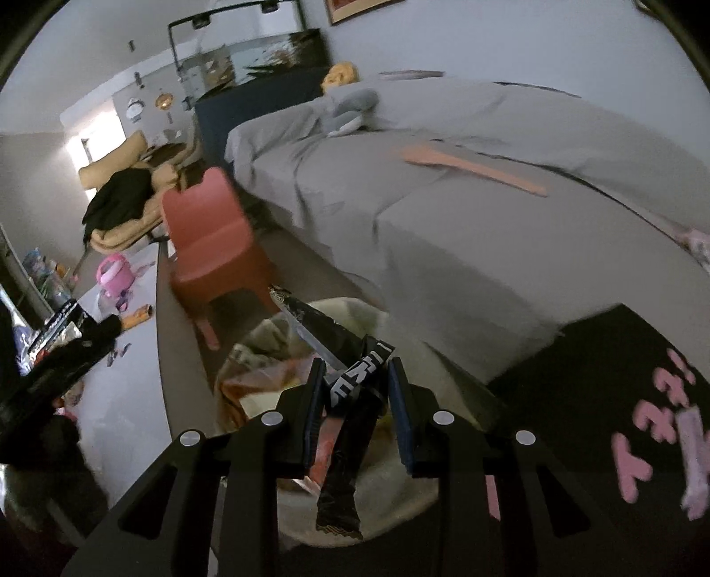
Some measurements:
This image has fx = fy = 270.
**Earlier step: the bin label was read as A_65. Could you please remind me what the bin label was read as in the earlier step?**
The bin label was read as A_65.

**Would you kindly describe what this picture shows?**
A gripper holds a black wrapper with pale lettering above an open, round fabric container in a living room, with a covered sofa on the right and a pale table on the left.

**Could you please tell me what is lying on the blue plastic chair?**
The plastic chair is actually red-orange rather than blue, and nothing appears to be lying on its seat.

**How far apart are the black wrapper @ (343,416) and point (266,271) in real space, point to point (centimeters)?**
86.0 centimeters

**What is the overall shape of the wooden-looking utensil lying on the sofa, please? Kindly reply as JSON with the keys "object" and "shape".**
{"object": "wooden-looking utensil", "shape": "long and thin, with a wider flat end"}

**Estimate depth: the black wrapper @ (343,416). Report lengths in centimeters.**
11.3 centimeters

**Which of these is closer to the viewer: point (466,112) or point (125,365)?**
point (125,365)

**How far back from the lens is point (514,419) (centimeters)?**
23.1 centimeters

